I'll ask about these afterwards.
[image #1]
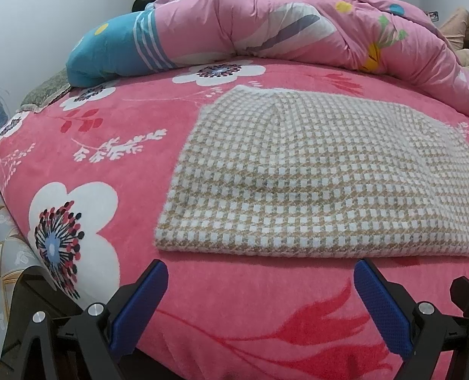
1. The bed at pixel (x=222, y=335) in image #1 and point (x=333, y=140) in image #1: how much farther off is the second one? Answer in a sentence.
Compared with the bed at pixel (x=222, y=335) in image #1, point (x=333, y=140) in image #1 is farther from the lens by 3.2 inches.
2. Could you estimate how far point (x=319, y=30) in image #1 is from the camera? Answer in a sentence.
Measured from the camera, point (x=319, y=30) in image #1 is 20.5 inches away.
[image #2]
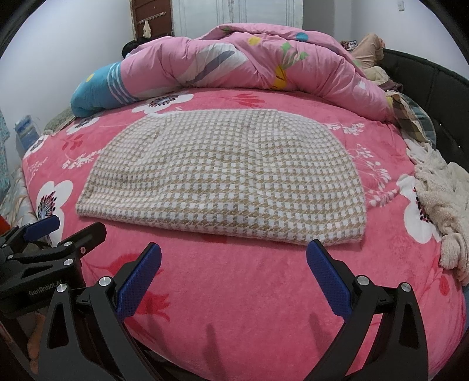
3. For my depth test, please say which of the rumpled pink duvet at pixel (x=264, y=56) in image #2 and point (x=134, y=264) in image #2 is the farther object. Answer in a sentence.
Comparing how far the rumpled pink duvet at pixel (x=264, y=56) in image #2 and point (x=134, y=264) in image #2 are from the camera, the farther is the rumpled pink duvet at pixel (x=264, y=56) in image #2.
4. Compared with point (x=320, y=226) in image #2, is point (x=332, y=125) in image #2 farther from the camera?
yes
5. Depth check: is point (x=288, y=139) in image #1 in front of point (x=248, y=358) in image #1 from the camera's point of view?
no
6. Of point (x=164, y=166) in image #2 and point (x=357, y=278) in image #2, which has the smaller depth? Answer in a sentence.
Looking at point (x=164, y=166) in image #2 and point (x=357, y=278) in image #2, the camera sits closer to point (x=357, y=278) in image #2.
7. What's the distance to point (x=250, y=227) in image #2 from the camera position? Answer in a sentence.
The estimated depth of point (x=250, y=227) in image #2 from the camera is 7.8 inches.
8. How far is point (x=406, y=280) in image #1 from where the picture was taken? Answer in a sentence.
Looking through the camera, point (x=406, y=280) in image #1 is about 6.6 inches away.
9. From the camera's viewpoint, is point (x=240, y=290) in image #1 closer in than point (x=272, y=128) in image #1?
yes
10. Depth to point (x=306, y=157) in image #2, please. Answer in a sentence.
From the look of it, point (x=306, y=157) in image #2 is 9.9 inches from the camera.
